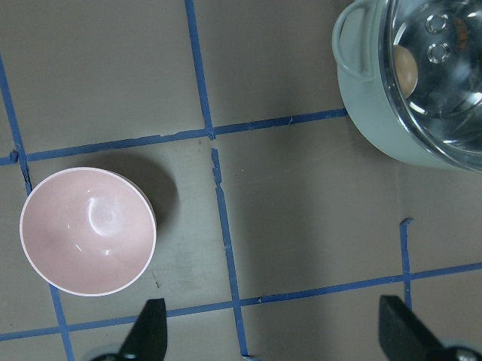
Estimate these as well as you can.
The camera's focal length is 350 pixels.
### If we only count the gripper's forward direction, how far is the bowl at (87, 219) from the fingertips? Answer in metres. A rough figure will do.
0.28

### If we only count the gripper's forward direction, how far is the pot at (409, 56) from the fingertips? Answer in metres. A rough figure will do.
0.22

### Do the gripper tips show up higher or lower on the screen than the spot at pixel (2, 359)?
higher

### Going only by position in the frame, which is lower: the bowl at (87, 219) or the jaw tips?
the jaw tips

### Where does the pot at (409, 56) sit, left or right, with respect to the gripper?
right

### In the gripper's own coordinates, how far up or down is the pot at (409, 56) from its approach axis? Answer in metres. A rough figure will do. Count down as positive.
-0.17

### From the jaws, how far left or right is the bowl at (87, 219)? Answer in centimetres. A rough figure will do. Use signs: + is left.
+21

